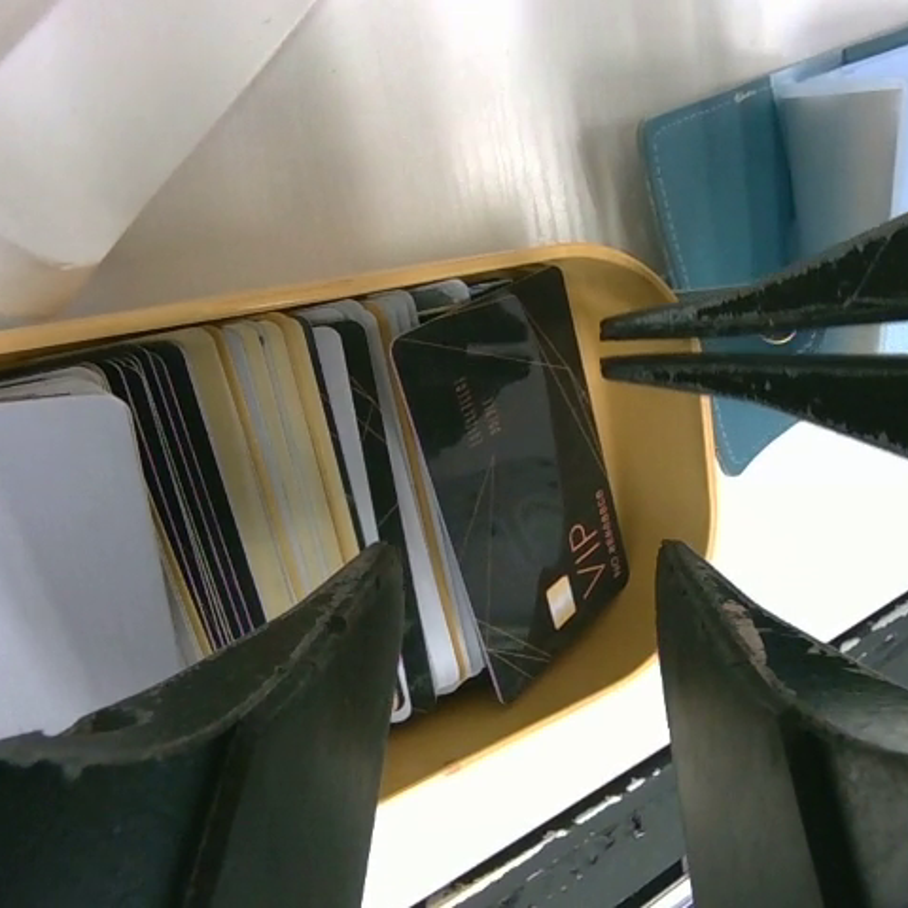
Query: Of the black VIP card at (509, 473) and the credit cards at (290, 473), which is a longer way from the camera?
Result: The black VIP card.
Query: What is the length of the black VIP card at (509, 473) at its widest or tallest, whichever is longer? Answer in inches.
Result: About 3.4 inches.
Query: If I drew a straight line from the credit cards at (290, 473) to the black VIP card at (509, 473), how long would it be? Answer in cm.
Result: About 4.8 centimeters.
